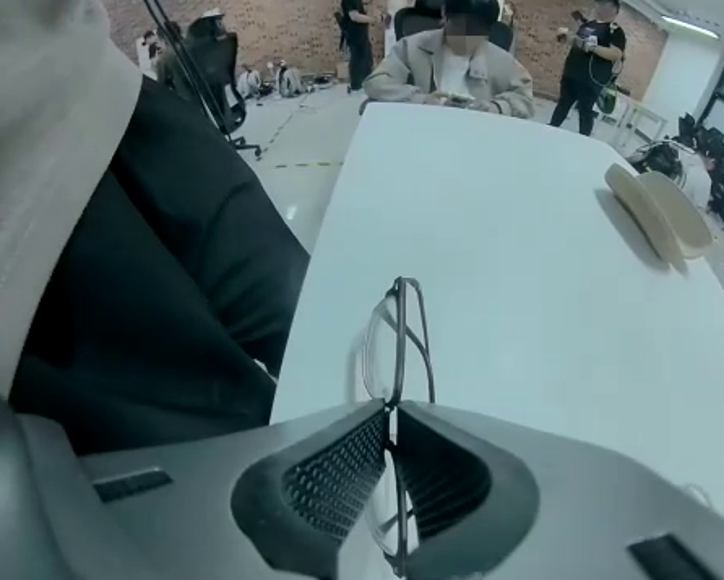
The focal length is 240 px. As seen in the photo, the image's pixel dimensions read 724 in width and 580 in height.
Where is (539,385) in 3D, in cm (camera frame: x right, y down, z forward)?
(11.9, 6.7, 13.5)

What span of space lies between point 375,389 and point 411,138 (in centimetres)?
35.0

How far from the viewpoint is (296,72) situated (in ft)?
9.628

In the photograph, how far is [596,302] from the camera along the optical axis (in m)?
0.163

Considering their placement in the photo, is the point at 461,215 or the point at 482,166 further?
the point at 482,166

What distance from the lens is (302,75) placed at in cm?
330.5

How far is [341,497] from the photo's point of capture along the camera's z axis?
0.245 ft

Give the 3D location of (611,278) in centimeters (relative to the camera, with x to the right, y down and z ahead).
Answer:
(24.8, -1.0, 17.4)

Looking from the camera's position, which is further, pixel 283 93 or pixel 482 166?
pixel 283 93

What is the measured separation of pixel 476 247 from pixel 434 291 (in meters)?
0.066

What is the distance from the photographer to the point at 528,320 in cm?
16.2

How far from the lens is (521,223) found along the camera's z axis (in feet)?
0.719

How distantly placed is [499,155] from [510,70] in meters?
0.841

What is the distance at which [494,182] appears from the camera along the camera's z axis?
261 mm

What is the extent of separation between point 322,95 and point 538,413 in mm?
4002

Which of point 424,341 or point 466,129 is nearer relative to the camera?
point 424,341

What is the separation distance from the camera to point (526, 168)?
0.283 metres

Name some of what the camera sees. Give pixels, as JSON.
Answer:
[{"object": "case", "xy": [656, 212]}, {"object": "thin-framed glasses", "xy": [396, 333]}]
